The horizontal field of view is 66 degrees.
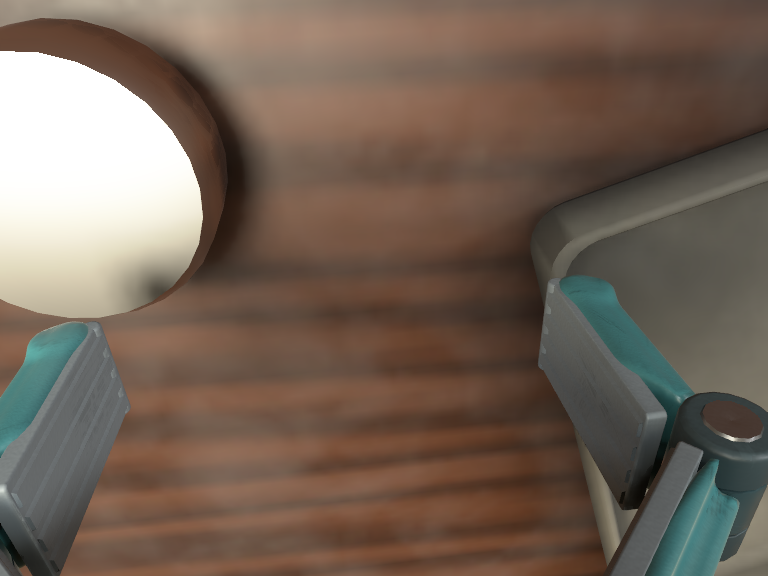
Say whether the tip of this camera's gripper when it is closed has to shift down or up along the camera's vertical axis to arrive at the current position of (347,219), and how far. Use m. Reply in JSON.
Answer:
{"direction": "up", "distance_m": 0.032}

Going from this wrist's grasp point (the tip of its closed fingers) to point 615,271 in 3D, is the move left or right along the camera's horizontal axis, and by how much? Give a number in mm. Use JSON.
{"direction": "right", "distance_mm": 84}

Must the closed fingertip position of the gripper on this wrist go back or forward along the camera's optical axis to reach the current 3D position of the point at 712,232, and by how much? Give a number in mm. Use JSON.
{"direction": "forward", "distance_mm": 47}

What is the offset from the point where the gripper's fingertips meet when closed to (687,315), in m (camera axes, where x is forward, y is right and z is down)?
(0.063, 0.113, -0.003)

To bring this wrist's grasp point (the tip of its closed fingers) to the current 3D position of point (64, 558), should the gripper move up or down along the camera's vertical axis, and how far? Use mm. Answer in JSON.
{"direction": "down", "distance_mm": 35}

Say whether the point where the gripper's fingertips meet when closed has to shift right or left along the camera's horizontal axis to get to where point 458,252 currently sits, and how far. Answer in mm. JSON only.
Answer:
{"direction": "right", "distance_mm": 34}

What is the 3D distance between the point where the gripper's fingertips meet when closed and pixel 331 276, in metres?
0.05

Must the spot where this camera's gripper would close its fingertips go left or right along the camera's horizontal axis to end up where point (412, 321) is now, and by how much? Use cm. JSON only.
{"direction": "right", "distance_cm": 2.1}

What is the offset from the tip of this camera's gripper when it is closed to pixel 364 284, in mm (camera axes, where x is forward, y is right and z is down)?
(47, 5, -13)

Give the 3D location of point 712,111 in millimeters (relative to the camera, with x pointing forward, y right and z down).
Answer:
(165, 91, -49)

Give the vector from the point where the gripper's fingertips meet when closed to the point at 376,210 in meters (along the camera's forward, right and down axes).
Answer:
(0.034, 0.009, -0.034)

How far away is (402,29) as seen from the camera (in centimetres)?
14.5

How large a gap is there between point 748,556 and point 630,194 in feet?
0.71

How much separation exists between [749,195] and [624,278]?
4.2 cm

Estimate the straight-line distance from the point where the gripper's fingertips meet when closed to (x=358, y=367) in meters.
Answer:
0.07

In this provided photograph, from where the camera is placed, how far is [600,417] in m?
0.11

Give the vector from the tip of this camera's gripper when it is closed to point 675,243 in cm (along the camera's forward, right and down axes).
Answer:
(4.8, 10.1, -2.6)

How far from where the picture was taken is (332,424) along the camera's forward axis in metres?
0.21

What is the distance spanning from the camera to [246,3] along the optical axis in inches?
5.45

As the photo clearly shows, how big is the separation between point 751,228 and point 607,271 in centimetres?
4.6
